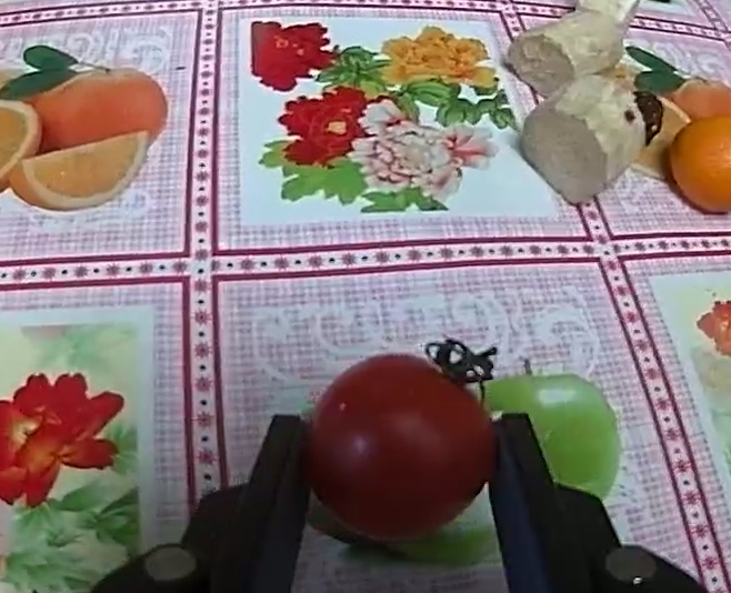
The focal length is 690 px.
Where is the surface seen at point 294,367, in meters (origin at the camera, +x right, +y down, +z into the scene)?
(-0.018, 0.018, 0.171)

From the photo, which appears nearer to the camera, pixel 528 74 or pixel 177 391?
pixel 177 391

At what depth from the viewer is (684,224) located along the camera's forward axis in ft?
0.703

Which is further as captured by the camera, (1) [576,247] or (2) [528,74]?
(2) [528,74]

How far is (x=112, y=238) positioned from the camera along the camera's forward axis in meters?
0.184

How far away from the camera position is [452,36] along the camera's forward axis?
0.818 feet

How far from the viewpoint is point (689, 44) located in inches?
10.80

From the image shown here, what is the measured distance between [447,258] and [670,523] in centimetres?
9.7

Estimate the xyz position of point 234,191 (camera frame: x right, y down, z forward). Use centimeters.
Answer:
(-3.9, -3.1, 19.7)

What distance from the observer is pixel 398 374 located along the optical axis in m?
0.110

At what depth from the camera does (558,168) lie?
0.206m

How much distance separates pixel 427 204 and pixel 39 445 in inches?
5.06

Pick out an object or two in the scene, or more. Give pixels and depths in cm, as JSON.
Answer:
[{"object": "pink checked cloth", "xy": [404, 260], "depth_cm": 19.2}, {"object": "red tomato", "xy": [401, 443], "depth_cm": 10.4}]

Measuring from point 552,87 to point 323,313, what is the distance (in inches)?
4.82

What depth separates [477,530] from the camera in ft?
0.504

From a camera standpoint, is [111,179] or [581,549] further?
[111,179]

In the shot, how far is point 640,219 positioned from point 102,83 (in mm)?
189

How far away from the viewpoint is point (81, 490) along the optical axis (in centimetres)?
14.7
